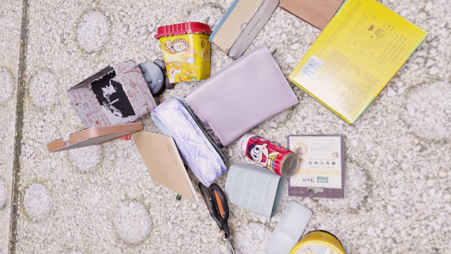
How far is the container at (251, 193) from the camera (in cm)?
69.3
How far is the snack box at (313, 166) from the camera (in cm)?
66.7
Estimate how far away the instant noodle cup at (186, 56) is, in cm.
73.8
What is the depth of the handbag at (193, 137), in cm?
68.7
